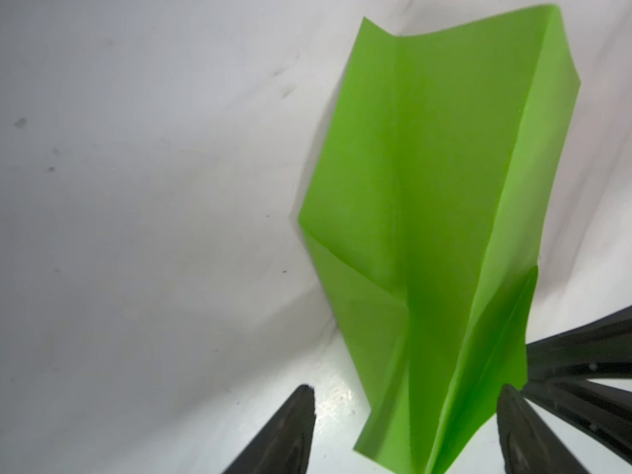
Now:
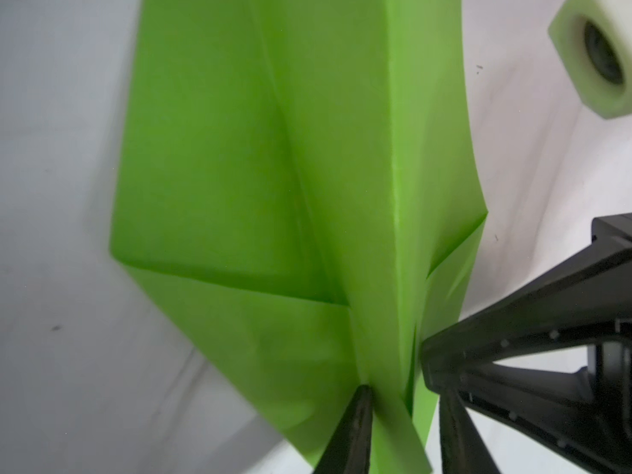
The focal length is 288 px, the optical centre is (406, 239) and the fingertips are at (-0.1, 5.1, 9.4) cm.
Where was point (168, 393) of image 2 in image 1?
[318, 335]
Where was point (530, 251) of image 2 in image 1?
[569, 267]
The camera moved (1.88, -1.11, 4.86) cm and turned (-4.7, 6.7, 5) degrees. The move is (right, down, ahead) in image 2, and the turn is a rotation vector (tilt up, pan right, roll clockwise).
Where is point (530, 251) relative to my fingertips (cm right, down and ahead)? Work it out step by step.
Same point in image 1: (569, 267)
Lens distortion: small, but non-square pixels can throw off triangulation
Depth by eye ≈ 16.0 cm
Right of the camera = (x - centre x) · depth / focal length = (530 - 406) · 16.0 / 288 = 6.9 cm
Down from the camera = (y - centre y) · depth / focal length = (251 - 239) · 16.0 / 288 = 0.7 cm
From the fingertips = (right, down, depth) - fingertips = (6.9, 0.7, 16.0) - (-0.1, 5.1, 9.4) = (7.0, -4.4, 6.6) cm
Between the fingers? no
